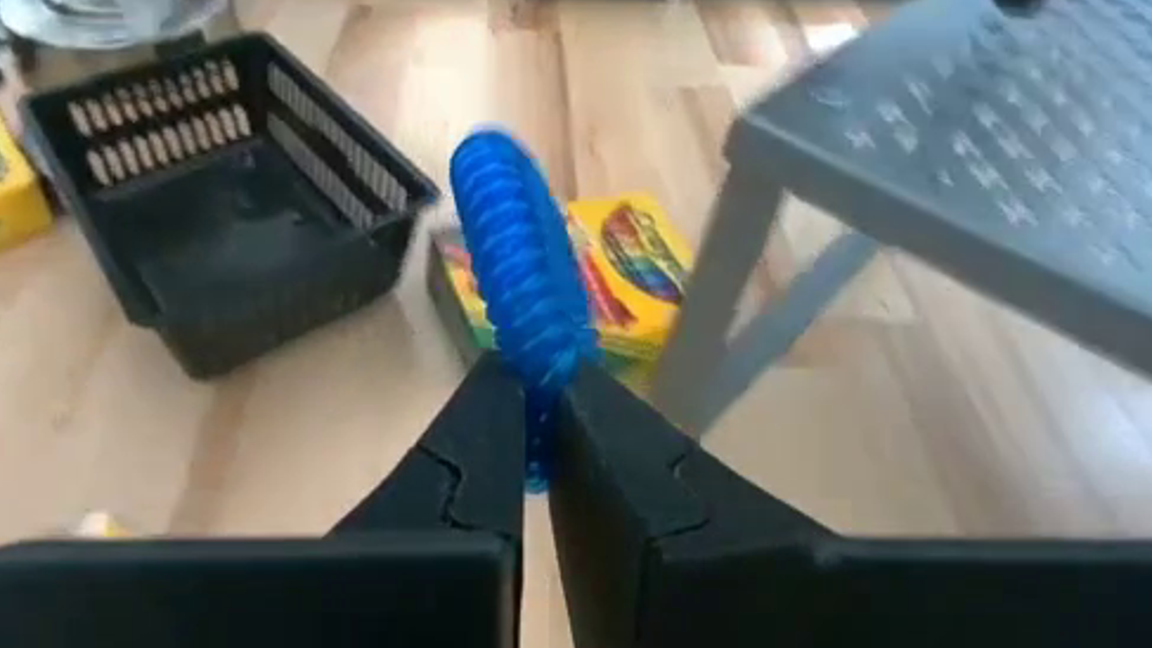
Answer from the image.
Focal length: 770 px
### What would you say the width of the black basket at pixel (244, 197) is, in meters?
0.112 m.

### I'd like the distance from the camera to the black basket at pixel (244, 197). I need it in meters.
0.355 m.

